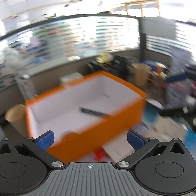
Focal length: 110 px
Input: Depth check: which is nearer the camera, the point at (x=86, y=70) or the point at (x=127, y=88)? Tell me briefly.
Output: I'd say the point at (x=127, y=88).
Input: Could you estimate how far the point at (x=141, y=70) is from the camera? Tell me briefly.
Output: I'd say 0.450 meters.
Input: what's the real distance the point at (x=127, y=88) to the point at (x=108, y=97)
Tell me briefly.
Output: About 0.126 meters.
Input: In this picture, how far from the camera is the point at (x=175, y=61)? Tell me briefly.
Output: Estimated at 0.308 meters.
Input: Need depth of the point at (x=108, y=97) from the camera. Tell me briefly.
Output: I'd estimate 0.445 meters.
